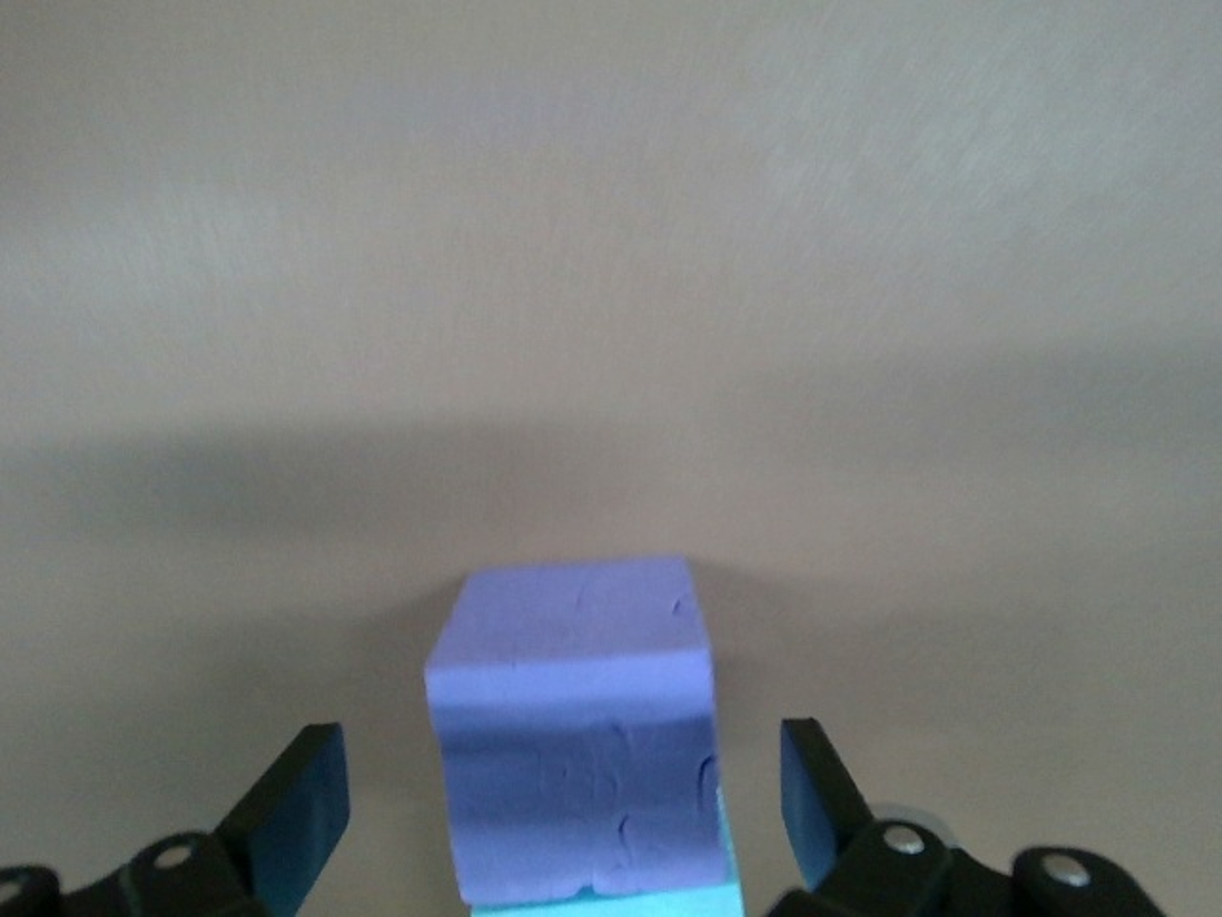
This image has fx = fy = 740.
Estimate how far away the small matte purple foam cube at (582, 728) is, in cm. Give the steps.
Real span ≈ 5.5 cm
Edges: (439, 742), (713, 717)
Span in pixels = √((713 - 439)² + (742 - 717)²) = 275 px
Distance from the camera = focal length × real span / span in pixels = 740 × 5.5 / 275 = 14.8 cm
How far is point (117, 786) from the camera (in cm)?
22.8
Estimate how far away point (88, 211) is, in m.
0.194
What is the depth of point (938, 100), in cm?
18.5
